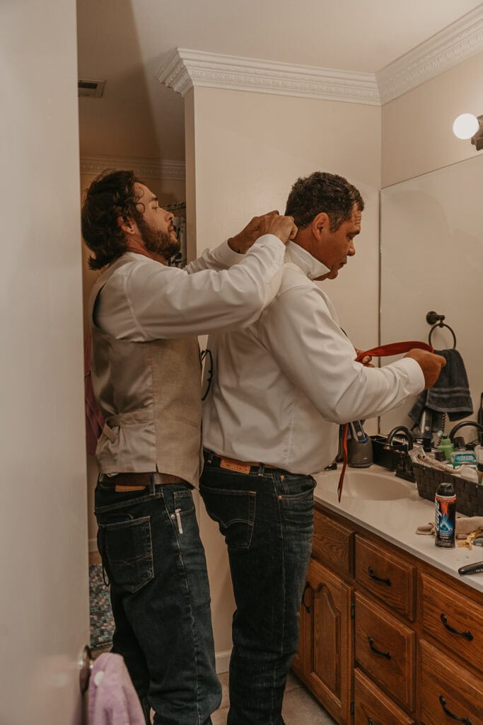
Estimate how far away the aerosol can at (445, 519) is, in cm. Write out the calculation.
Endpoints: (446, 483), (444, 548)
True size: about 17.8 cm
Size in pixels = sqrt((446 - 444)^2 + (548 - 483)^2) = 65 px
Focal length: about 620 px
Distance = focal length * true size / size in pixels = 620 * 17.8 / 65 = 169.8 cm
